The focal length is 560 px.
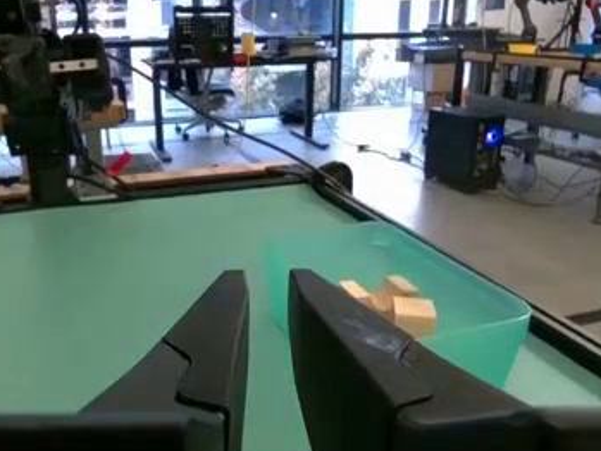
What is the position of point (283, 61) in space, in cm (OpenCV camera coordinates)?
(-16.3, -142.7, 485.1)

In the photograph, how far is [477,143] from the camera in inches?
155.46

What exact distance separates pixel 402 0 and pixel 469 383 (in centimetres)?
557.6

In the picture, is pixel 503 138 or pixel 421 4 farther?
pixel 421 4

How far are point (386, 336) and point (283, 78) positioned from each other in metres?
5.159

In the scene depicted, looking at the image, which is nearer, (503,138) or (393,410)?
(393,410)

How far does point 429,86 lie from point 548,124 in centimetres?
145.3

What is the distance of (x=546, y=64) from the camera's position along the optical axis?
11.637 ft

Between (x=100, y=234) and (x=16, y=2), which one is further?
(x=100, y=234)

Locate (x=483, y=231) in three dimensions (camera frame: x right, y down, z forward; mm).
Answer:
(1009, 30, 3325)

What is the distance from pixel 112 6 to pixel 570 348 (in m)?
4.740

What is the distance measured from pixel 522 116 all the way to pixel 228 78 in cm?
236.8

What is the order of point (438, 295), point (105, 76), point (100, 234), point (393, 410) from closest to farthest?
point (393, 410), point (438, 295), point (105, 76), point (100, 234)

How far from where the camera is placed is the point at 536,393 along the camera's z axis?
406mm

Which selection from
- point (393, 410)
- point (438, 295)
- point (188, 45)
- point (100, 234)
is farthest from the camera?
point (188, 45)

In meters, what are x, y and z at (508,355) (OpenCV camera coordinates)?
(0.130, 0.082, 0.380)

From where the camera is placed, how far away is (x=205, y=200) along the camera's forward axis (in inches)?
30.27

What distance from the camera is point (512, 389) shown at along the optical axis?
407mm

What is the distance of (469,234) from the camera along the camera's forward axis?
325.3 centimetres

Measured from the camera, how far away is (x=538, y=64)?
3566mm

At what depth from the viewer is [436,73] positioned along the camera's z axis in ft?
16.741

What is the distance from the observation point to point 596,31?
3.786m

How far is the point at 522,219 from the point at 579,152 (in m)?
0.820
